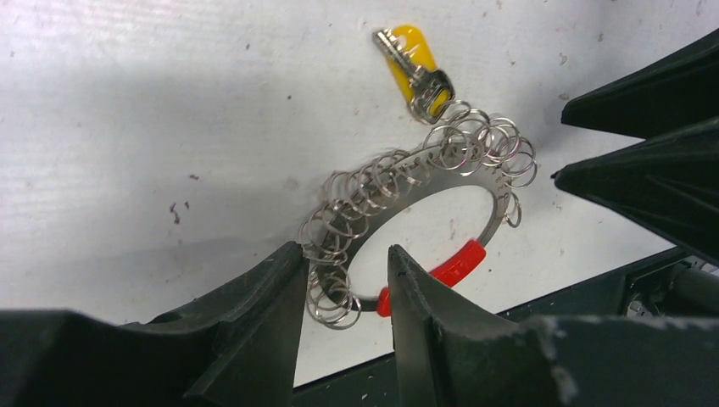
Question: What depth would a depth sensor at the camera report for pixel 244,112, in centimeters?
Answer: It's about 14.4 centimeters away.

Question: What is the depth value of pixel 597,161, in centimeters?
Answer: It's about 16.9 centimeters away.

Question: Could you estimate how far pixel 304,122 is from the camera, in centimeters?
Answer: It's roughly 15.7 centimeters from the lens.

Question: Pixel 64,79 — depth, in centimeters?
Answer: Around 11.4 centimeters.

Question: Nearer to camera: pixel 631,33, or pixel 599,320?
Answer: Should be pixel 599,320.

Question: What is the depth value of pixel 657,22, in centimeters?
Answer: I'd estimate 25.9 centimeters.

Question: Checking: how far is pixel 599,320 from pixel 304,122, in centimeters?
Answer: roughly 14.0 centimeters

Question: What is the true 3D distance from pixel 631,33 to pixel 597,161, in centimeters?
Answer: The distance is about 14.7 centimeters.

